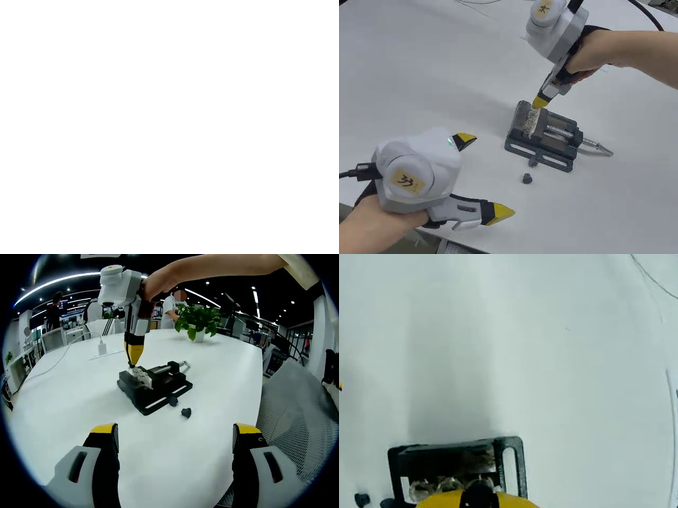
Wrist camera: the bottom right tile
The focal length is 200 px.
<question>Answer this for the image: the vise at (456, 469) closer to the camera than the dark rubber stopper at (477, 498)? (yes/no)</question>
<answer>No</answer>
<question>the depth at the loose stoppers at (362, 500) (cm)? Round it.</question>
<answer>14 cm</answer>
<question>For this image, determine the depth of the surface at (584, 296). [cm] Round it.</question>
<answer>24 cm</answer>
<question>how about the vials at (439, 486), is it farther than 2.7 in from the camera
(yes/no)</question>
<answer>Yes</answer>
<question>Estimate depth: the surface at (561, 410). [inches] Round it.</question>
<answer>8 in</answer>
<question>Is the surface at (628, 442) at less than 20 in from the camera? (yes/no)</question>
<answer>Yes</answer>
